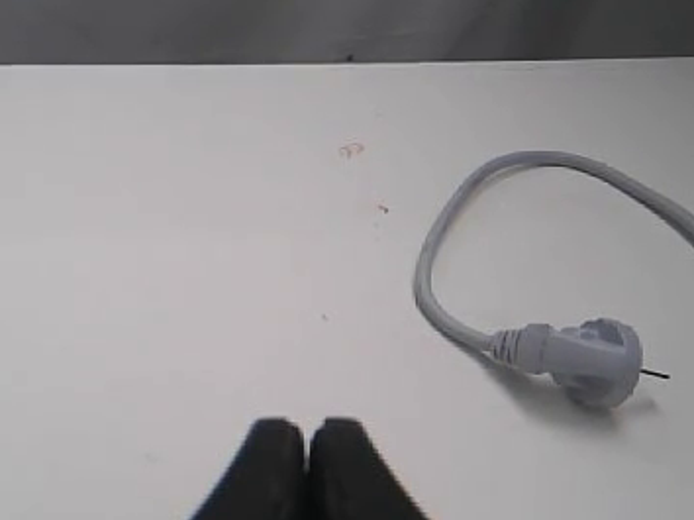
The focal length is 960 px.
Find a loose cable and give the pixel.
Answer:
(581, 352)

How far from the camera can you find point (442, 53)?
0.99m

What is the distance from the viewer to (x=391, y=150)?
574 millimetres

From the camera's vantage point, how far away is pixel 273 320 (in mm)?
435

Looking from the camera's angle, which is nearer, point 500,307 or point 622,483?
point 622,483

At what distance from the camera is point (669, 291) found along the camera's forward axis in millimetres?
462

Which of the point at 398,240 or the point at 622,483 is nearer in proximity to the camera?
the point at 622,483

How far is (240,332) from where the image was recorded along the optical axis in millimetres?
428

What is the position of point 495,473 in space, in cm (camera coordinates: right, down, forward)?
(5.5, 8.0, 36.4)

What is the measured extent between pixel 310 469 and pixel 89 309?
1.166 feet

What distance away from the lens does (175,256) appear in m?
0.48

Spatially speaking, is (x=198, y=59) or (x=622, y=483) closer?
(x=622, y=483)

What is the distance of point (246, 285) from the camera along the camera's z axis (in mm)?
457

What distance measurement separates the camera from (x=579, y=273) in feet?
1.55

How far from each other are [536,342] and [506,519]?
0.223 feet

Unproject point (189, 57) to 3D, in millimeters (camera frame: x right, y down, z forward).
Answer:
(-159, -203, 968)

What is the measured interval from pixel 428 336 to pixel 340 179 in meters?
0.14

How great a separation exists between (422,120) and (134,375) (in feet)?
0.92
